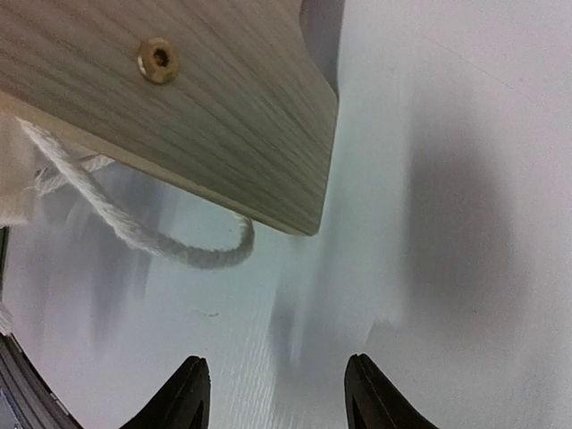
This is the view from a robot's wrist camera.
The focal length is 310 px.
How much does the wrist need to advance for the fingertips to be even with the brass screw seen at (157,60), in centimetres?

1.3 centimetres or so.

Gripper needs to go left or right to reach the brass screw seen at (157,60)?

Left, no doubt.

